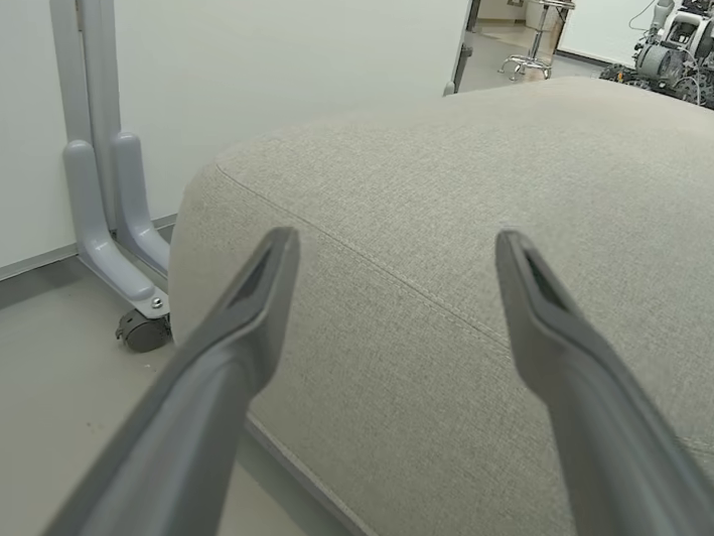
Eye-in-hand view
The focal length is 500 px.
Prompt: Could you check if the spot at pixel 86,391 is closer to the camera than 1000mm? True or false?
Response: true

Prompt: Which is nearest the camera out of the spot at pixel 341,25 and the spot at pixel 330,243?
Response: The spot at pixel 330,243.

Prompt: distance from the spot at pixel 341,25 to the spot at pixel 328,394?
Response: Around 798mm.

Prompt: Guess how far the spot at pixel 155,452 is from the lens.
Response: 64mm or so.

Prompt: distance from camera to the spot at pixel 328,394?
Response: It's 388mm away.

